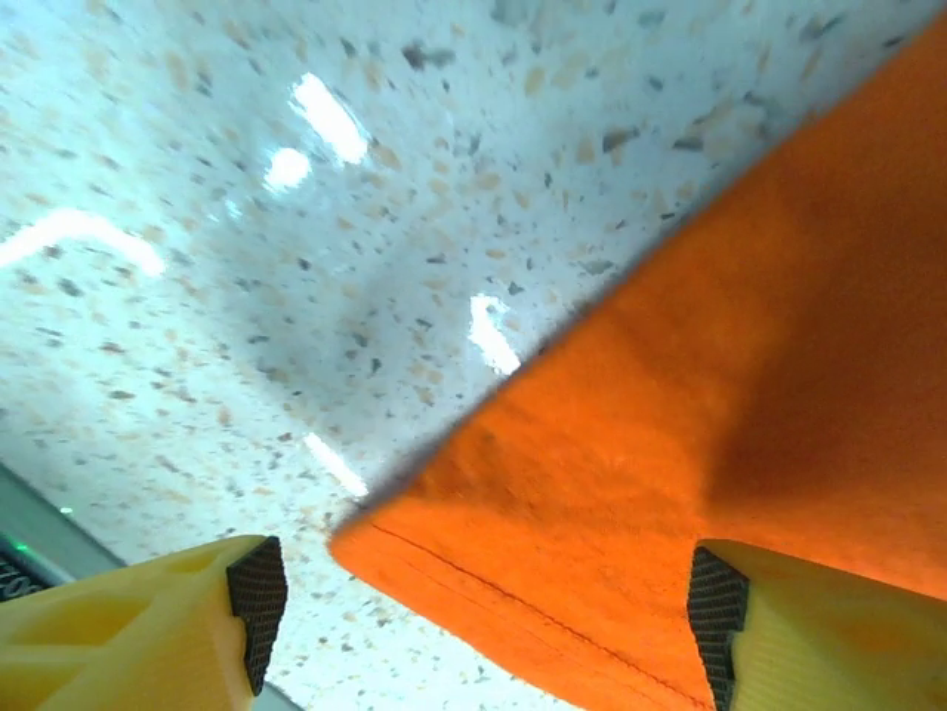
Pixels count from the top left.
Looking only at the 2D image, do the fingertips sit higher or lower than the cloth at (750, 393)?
lower
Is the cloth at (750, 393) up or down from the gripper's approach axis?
up
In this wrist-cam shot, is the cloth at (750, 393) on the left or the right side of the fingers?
right
